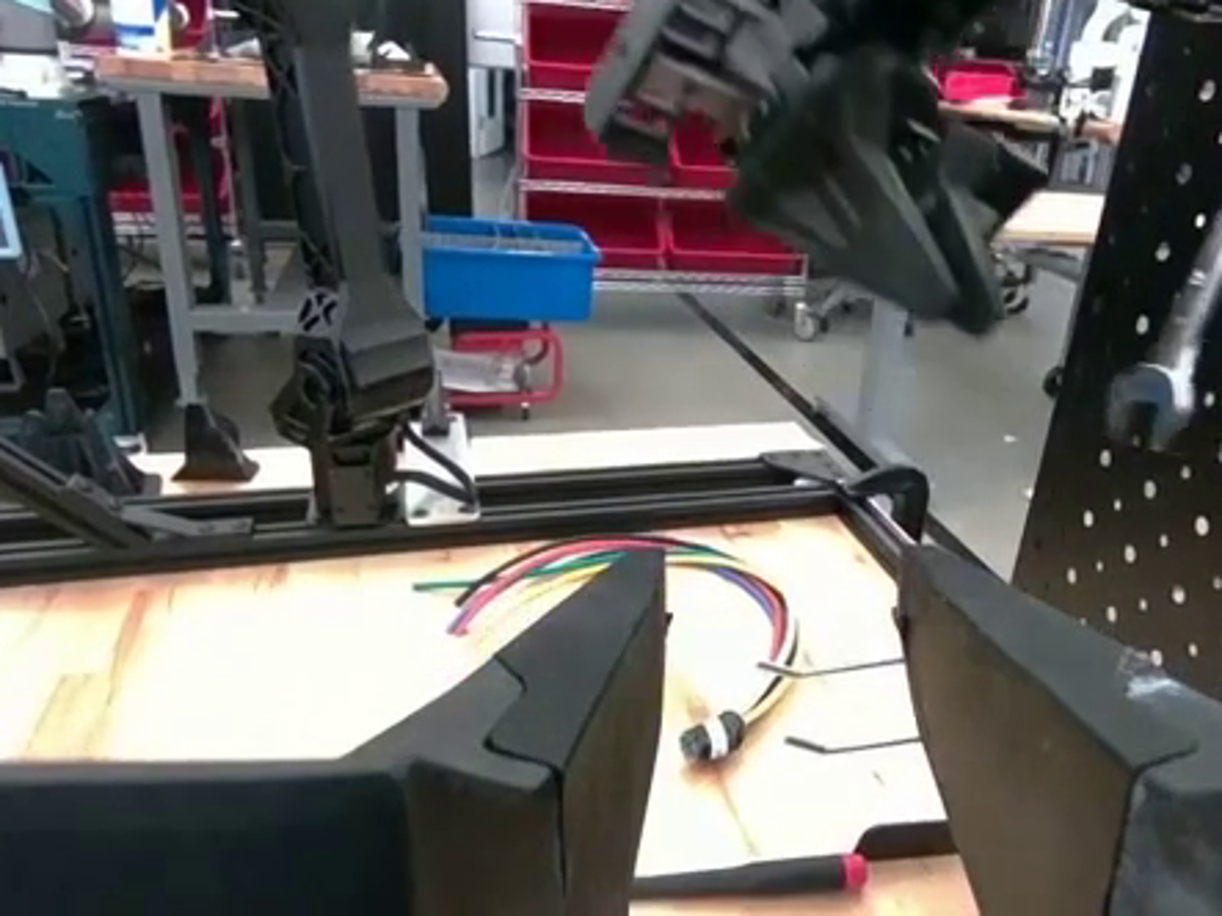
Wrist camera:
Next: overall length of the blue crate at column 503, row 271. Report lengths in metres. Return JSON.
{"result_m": 0.48}
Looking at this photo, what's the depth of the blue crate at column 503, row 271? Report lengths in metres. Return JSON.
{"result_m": 2.54}
